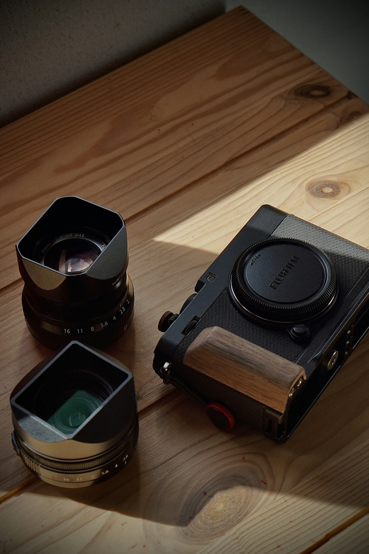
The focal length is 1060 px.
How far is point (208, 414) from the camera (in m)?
0.566
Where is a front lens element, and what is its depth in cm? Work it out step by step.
Location: (71, 256)
Edges: (43, 261), (100, 250)
Apparent span = √((100 − 43)² + (261 − 250)²) = 58 px
Real span ≈ 3.2 cm
Distance from the camera = focal length × real span ÷ apparent span = 1060 × 3.2 ÷ 58 = 58.5 cm
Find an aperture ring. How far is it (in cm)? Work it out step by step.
Location: (72, 466)
Edges: (24, 460), (134, 444)
Apparent span = √((134 − 24)² + (460 − 444)²) = 111 px
Real span ≈ 5.6 cm
Distance from the camera = focal length × real span ÷ apparent span = 1060 × 5.6 ÷ 111 = 53.5 cm
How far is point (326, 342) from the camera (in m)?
0.555
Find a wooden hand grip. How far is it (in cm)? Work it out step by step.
Location: (244, 366)
Edges: (191, 343), (292, 387)
Apparent span = √((292 − 191)² + (387 − 343)²) = 110 px
Real span ≈ 5.6 cm
Distance from the camera = focal length × real span ÷ apparent span = 1060 × 5.6 ÷ 110 = 54.0 cm
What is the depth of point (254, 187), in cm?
67.7
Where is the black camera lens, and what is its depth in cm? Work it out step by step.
Location: (76, 274)
Edges: (72, 196), (80, 341)
Apparent span = √((80 − 72)² + (341 − 196)²) = 145 px
Real span ≈ 7.8 cm
Distance from the camera = focal length × real span ÷ apparent span = 1060 × 7.8 ÷ 145 = 57.0 cm
